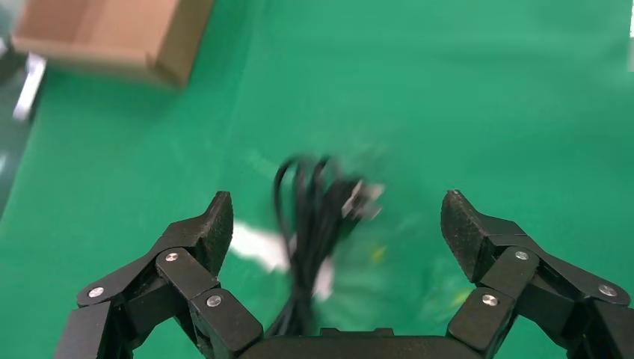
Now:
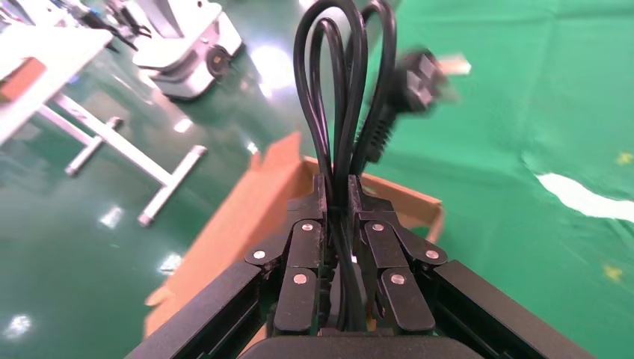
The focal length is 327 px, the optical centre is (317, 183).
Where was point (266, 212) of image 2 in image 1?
out of view
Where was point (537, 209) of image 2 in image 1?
out of view
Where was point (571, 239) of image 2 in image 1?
out of view
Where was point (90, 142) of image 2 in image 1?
out of view
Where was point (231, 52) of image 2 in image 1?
out of view
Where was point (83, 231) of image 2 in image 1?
out of view
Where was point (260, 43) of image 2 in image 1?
out of view
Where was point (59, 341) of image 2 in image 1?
out of view
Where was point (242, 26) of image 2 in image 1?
out of view
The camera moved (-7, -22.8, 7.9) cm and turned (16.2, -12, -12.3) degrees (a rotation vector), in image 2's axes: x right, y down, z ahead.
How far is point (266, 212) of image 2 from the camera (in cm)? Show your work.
Same point in image 1: out of view, so can't triangulate
Depth ≈ 39.0 cm
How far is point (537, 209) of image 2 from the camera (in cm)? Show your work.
Same point in image 1: out of view, so can't triangulate
Depth ≈ 33.0 cm
